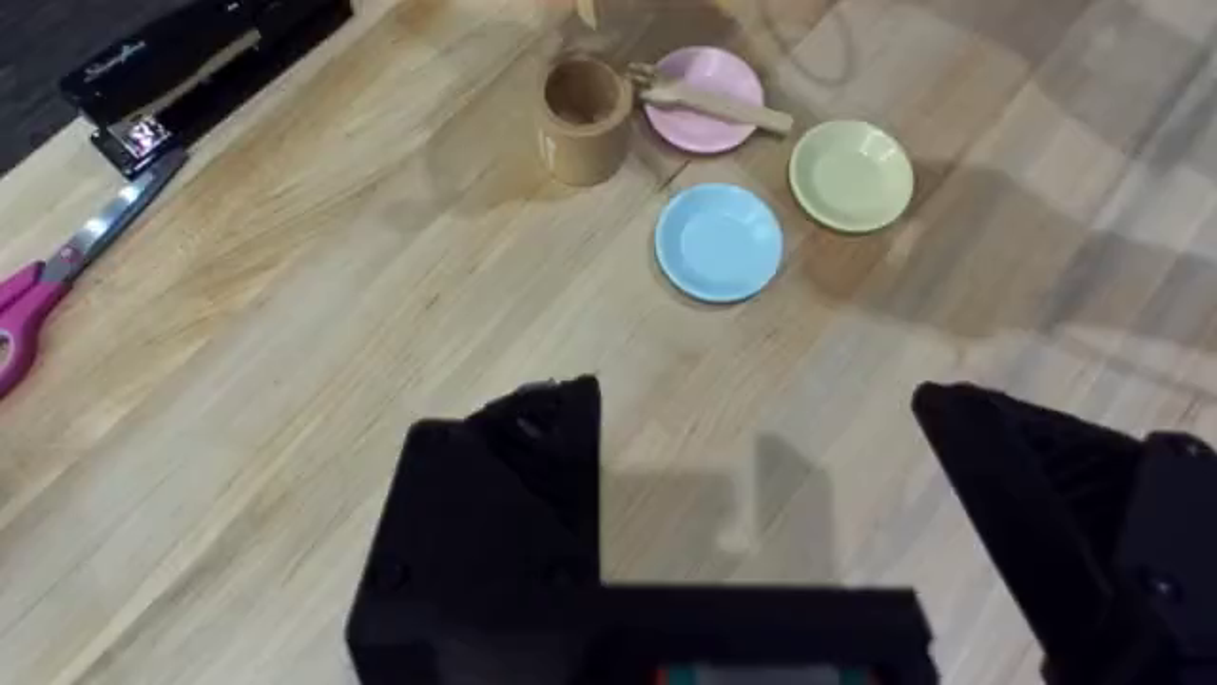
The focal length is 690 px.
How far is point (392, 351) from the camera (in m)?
0.413
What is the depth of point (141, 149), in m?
0.426
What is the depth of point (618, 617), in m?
0.091
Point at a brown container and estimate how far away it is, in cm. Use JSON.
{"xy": [584, 103], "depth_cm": 42.8}
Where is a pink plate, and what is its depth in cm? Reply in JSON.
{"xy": [708, 67], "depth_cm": 46.4}
